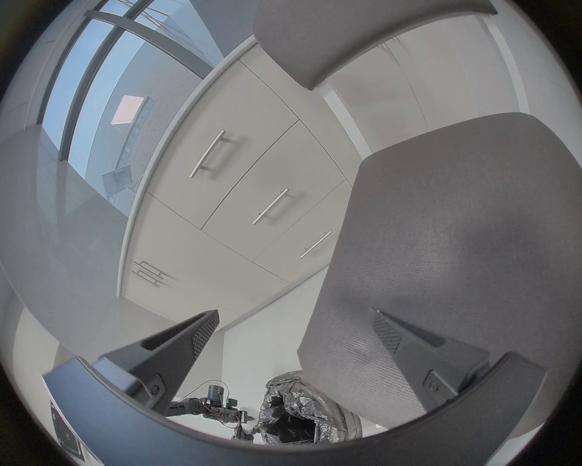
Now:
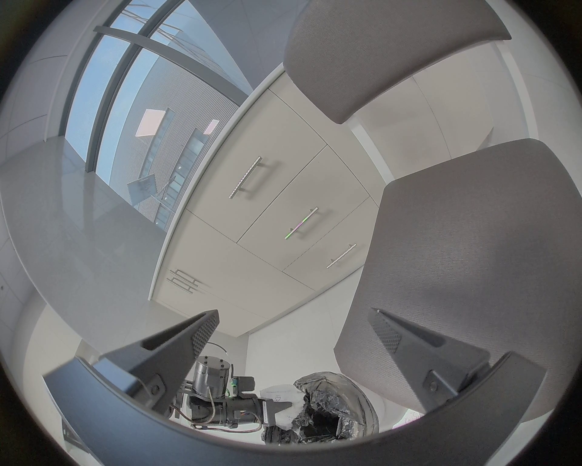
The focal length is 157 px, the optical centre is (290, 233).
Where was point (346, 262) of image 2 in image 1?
[322, 252]
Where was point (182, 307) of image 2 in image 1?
[151, 303]
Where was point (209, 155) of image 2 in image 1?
[170, 130]
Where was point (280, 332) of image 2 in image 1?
[255, 327]
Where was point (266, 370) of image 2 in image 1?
[243, 368]
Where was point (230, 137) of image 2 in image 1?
[194, 110]
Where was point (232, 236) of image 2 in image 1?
[196, 222]
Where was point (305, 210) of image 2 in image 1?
[274, 192]
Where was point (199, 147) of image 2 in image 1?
hidden
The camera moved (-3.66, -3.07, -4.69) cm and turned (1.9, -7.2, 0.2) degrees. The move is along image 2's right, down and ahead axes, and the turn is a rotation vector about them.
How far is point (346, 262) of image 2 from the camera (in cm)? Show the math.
Match in image 1: (322, 252)
Lens distortion: small
With the camera's turn undone = (322, 252) rotated by (-1.9, 7.2, -0.2) degrees = (343, 258)
Shift in y = 258 - 262 = -4 px, too small to triangulate
Estimated depth ≈ 64.5 cm
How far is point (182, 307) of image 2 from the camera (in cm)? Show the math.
Match in image 1: (151, 303)
Lens distortion: too large to triangulate
Estimated depth ≈ 79.9 cm
